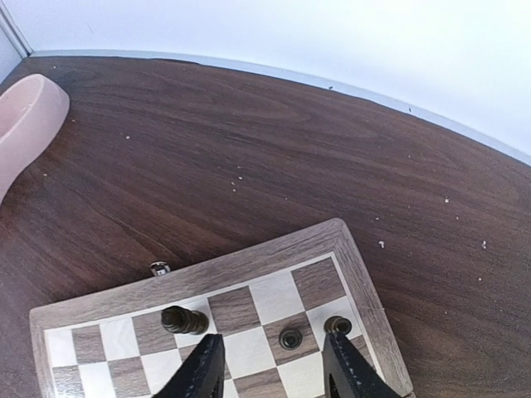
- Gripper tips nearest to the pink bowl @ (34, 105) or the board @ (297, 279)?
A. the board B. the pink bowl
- A
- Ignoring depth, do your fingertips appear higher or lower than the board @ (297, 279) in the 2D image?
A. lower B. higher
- A
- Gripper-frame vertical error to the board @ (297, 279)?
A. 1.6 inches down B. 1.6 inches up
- A
